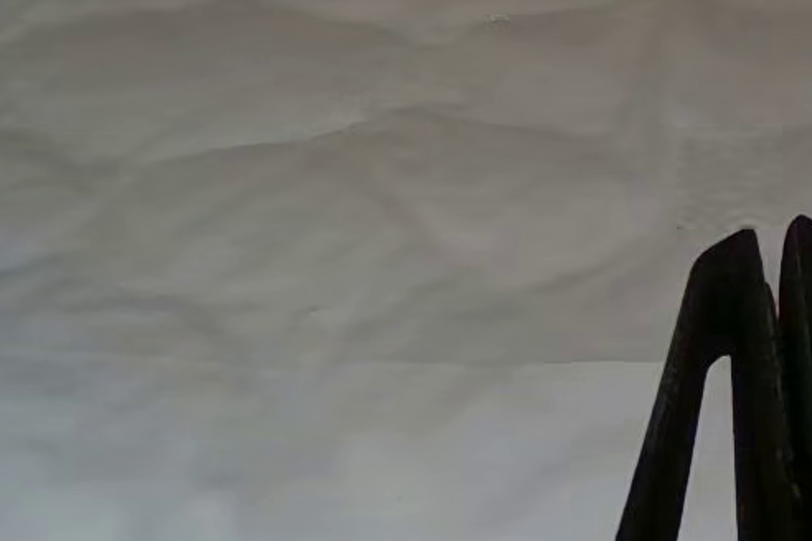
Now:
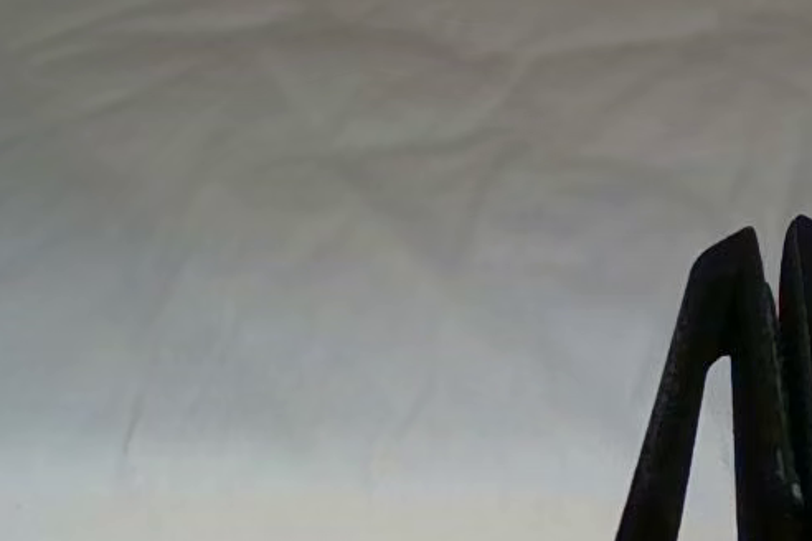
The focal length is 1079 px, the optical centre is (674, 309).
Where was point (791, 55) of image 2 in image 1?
[416, 161]
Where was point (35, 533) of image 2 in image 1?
out of view
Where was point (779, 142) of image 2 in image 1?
[356, 272]
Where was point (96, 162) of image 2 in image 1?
out of view
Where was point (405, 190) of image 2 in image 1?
out of view
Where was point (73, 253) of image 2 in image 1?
out of view
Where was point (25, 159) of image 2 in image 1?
out of view
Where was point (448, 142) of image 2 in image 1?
out of view
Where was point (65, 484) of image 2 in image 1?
out of view
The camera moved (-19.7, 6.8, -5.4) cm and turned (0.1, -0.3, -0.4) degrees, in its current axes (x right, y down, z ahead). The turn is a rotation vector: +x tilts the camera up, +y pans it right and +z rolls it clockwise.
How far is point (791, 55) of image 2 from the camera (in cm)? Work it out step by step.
Match in image 1: (416, 161)
Lens distortion: small
Without the rotation = (416, 161) rotated by (-0.1, 0.3, 0.4) degrees = (423, 161)
Parallax in x = 423 − 791 = -368 px
Pixels from centre = 423 − 674 = -251 px
Depth = (focal length × move right − pixels from centre × move ahead) / parallax = (1079 × (-19.7) − (-251) × (-5.4)) / (-368) = (-21256.3 − 1355.4) / (-368) = -22611.7 / (-368) = 61.4 cm
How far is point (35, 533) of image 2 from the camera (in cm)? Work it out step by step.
Match in image 1: out of view, so can't triangulate
Depth by eye ≈ 47.2 cm
